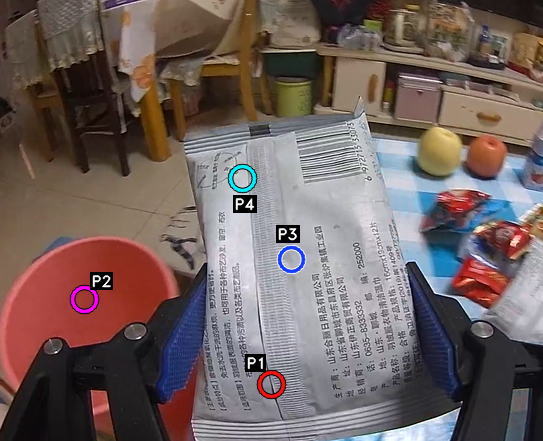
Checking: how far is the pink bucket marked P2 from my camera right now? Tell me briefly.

Maybe 34.6 cm.

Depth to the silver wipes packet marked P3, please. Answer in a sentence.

I'd estimate 10.6 cm.

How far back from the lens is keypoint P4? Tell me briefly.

Roughly 12.4 cm.

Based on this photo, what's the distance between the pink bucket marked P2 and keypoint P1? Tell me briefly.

About 35.7 cm.

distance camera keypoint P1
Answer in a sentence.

It's about 9.2 cm away.

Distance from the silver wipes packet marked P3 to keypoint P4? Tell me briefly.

About 3.9 cm apart.

